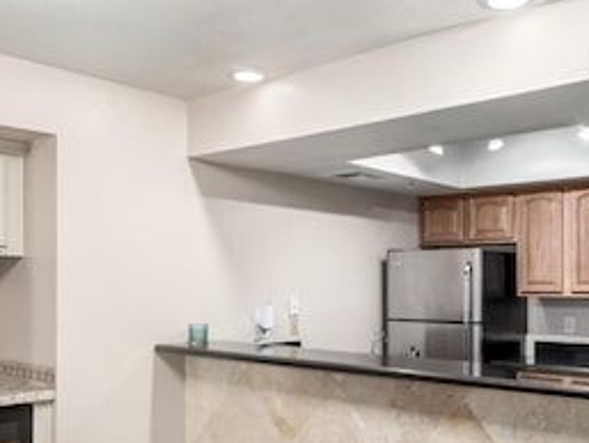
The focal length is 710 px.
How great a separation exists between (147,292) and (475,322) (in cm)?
217

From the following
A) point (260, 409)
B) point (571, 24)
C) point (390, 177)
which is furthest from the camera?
point (390, 177)

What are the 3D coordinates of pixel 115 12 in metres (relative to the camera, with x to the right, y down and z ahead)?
(-0.64, -0.77, 2.86)

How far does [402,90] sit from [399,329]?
2.55 meters

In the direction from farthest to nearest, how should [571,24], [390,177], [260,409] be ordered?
[390,177]
[260,409]
[571,24]

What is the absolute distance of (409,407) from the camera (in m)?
2.83

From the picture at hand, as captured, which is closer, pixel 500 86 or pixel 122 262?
pixel 500 86

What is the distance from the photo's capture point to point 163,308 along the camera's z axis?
3987 millimetres

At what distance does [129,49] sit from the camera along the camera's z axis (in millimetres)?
3289

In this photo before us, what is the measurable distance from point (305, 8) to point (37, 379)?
2.24m

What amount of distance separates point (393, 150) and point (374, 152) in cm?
11

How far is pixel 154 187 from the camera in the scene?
13.1 feet

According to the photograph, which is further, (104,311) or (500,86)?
(104,311)

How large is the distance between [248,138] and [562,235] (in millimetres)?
2335

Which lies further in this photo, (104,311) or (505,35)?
(104,311)

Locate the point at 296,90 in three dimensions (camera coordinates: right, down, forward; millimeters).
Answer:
(30, -614, 3456)

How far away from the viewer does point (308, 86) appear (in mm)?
3409

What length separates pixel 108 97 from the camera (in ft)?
12.6

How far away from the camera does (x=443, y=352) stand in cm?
486

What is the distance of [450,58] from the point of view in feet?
9.06

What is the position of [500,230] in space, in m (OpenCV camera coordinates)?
(1.52, 0.07, 5.06)

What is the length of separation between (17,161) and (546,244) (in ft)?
10.8

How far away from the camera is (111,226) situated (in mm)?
3800
